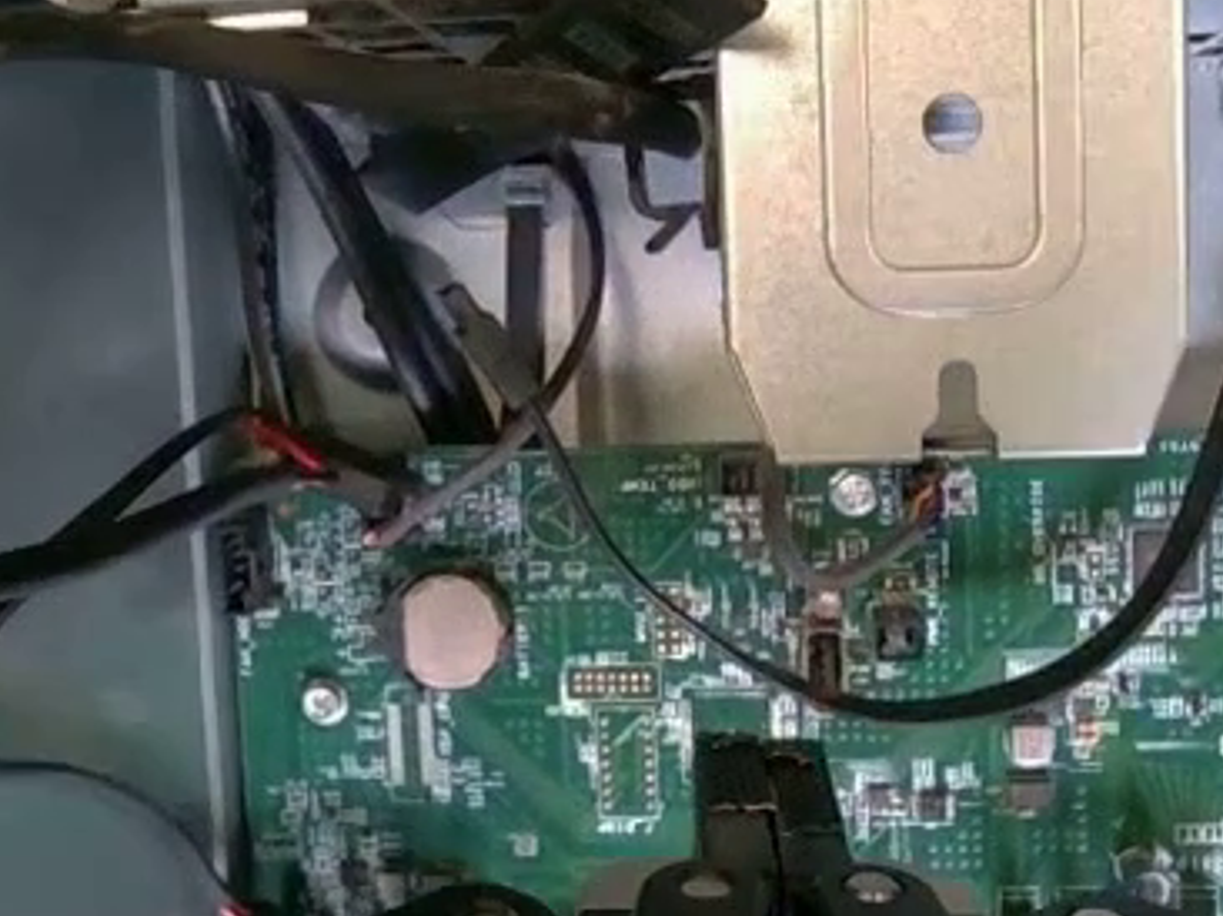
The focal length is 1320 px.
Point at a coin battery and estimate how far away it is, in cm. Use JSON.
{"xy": [449, 630], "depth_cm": 22.6}
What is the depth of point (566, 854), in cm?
23.3
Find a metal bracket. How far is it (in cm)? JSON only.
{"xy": [940, 75], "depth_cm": 13.6}
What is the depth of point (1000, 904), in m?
0.23
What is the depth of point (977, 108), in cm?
13.7
